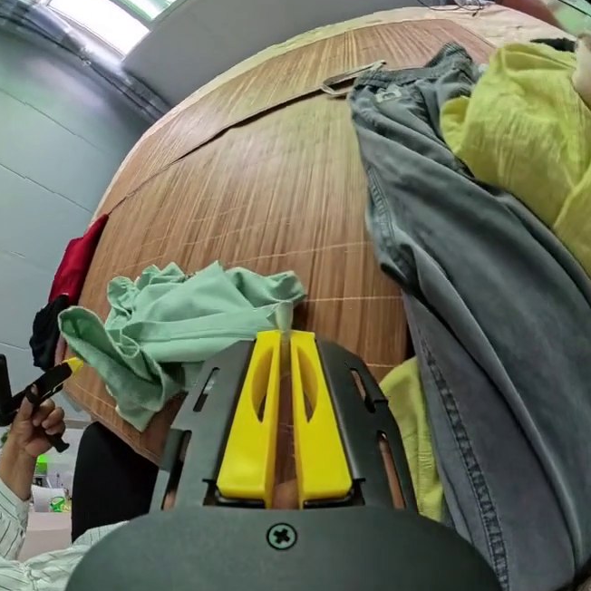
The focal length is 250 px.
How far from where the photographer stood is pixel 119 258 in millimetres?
651

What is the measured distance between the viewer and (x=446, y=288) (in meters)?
0.150

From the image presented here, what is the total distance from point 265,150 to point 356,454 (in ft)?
1.785

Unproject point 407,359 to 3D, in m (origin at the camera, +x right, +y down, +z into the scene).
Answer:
(0.105, 0.056, 0.216)

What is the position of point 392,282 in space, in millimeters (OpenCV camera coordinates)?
(101, -16, 256)

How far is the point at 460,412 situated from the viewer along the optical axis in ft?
0.456

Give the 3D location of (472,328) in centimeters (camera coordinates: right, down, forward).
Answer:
(11.0, 1.6, 13.4)

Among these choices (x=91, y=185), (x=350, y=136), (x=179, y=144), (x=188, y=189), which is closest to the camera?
(x=350, y=136)

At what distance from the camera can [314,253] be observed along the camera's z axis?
1.046 ft

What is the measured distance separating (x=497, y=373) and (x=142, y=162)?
138.3cm

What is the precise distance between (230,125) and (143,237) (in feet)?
1.260

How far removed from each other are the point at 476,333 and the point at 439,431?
8.1 cm

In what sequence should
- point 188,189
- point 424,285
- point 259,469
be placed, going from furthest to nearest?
point 188,189 > point 424,285 > point 259,469

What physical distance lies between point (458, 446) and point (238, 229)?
0.404m

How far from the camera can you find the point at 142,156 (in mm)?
1060

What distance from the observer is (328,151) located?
0.392m

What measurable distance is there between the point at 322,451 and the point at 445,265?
16.1 cm

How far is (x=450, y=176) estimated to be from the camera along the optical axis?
0.544 ft

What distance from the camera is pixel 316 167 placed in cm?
38.9

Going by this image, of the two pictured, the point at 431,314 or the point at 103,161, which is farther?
the point at 103,161

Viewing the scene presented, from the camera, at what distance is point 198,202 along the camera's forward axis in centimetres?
51.3

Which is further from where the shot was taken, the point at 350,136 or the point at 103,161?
the point at 103,161

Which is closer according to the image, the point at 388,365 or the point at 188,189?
the point at 388,365
